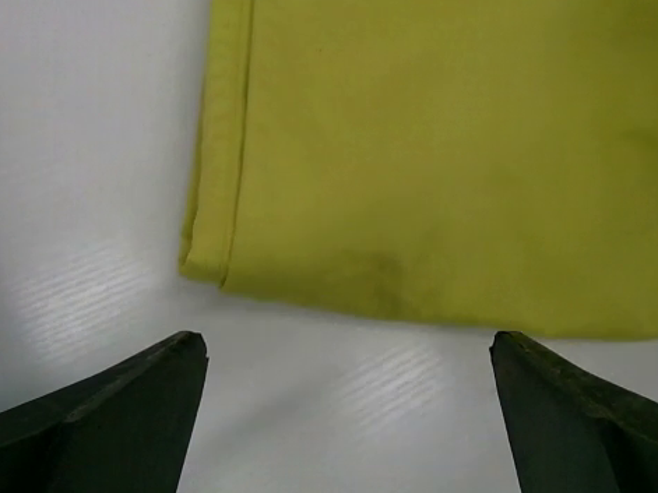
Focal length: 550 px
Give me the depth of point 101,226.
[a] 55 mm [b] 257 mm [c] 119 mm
b
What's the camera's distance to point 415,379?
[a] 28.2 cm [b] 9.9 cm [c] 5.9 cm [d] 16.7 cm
a
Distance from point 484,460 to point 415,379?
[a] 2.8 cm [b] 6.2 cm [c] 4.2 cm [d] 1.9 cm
b
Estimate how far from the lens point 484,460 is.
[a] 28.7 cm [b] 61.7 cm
a
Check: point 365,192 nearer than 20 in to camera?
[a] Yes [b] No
a
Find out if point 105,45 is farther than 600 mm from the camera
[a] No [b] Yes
a
